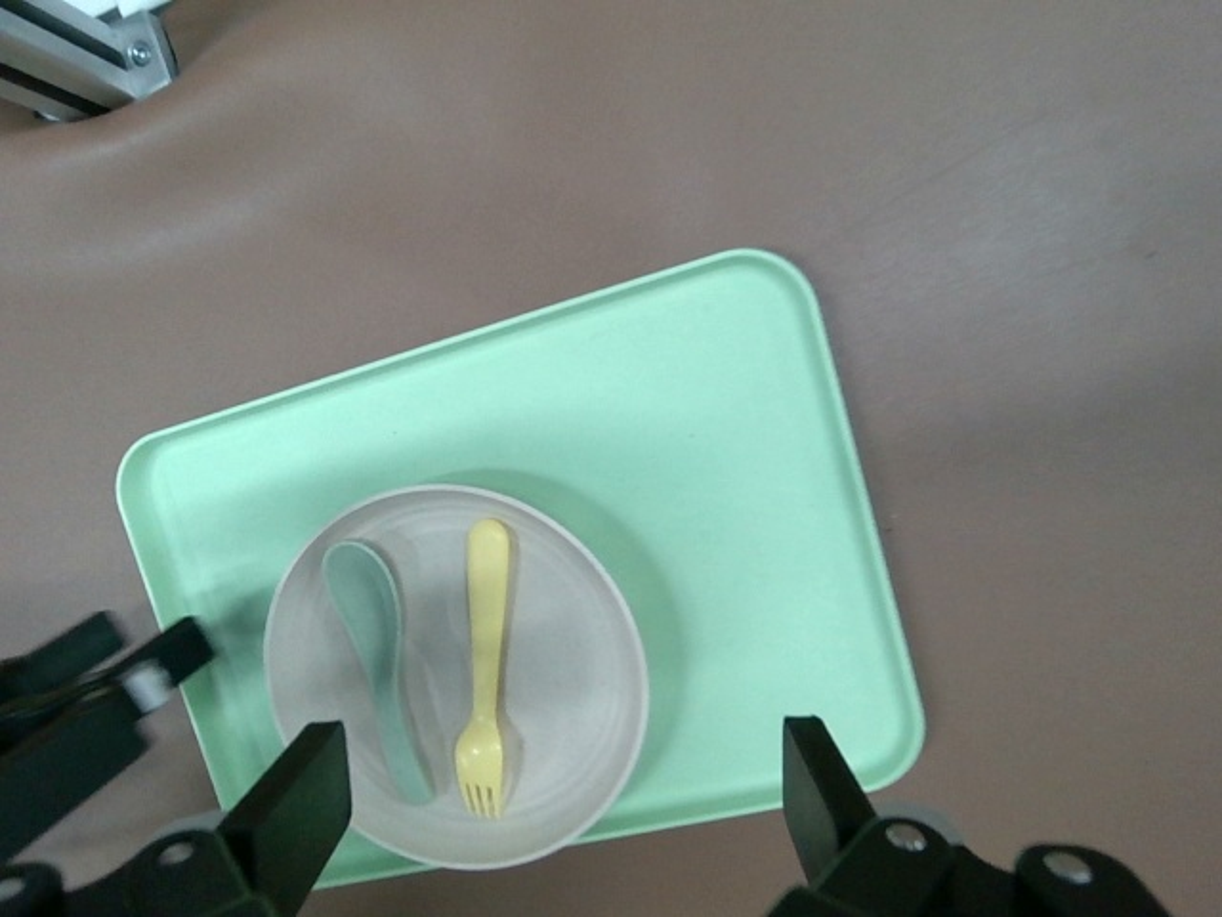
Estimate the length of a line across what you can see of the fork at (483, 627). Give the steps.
Real size ≈ 15.8 cm
Edge pixels: (478, 814), (487, 518)
Size in the image = √((487 - 478)² + (814 - 518)²) = 296 px
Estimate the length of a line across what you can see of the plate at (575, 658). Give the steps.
Real size ≈ 19.8 cm
Edge pixels: (339, 518), (583, 832)
Size in the image = √((583 - 339)² + (832 - 518)²) = 398 px
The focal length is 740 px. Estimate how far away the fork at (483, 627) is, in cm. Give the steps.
Depth = focal length × real size / size in the image = 740 × 15.8 / 296 = 39.5 cm
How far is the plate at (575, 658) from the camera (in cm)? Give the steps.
Depth = focal length × real size / size in the image = 740 × 19.8 / 398 = 36.8 cm
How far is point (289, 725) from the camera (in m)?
0.381
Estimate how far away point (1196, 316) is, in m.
0.319
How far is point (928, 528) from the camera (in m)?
0.346
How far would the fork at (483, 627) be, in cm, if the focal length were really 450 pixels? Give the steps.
Depth = focal length × real size / size in the image = 450 × 15.8 / 296 = 24.0 cm
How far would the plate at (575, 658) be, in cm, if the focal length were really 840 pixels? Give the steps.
Depth = focal length × real size / size in the image = 840 × 19.8 / 398 = 41.8 cm
